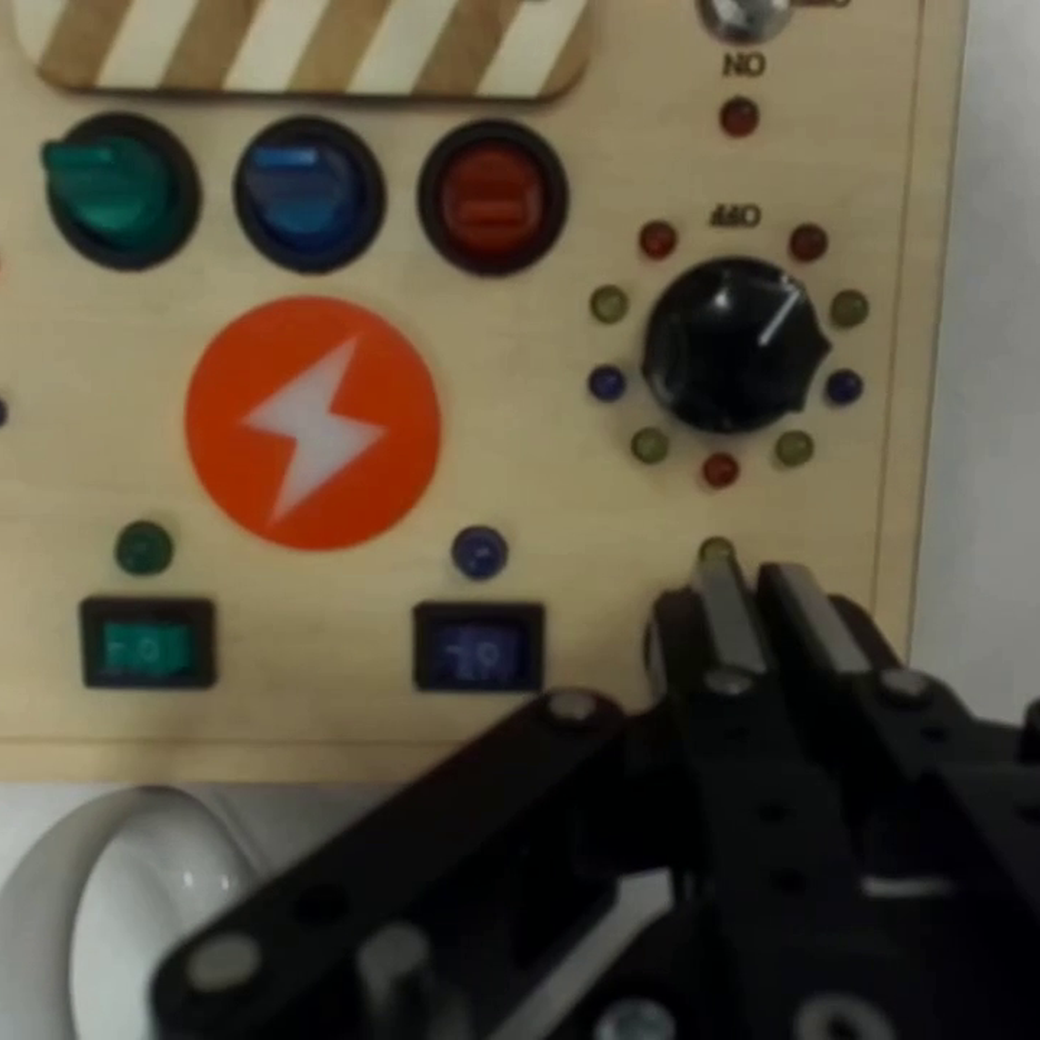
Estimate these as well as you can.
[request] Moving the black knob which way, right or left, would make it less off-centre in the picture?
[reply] left
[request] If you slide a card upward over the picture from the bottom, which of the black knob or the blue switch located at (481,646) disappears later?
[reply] the black knob
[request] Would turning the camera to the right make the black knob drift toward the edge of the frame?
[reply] no
